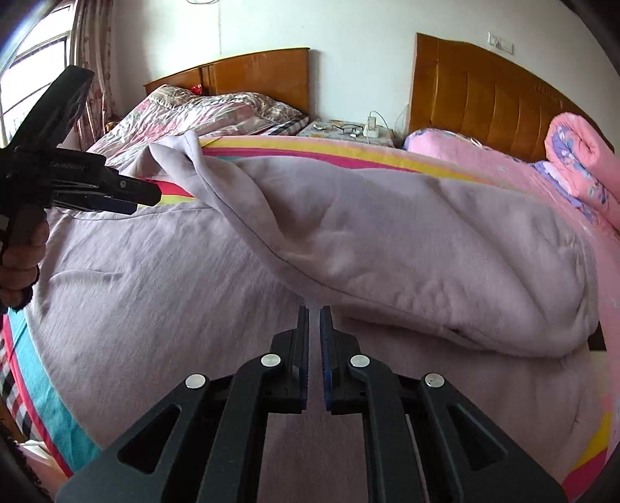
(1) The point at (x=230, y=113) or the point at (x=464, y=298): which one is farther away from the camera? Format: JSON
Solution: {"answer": "point at (x=230, y=113)"}
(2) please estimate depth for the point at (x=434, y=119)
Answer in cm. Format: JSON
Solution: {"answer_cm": 100.5}
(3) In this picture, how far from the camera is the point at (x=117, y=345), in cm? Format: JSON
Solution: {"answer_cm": 13.0}
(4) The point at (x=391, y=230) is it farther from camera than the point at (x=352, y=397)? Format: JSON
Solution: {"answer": true}
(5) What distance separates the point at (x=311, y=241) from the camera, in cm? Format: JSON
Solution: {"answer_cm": 18.3}
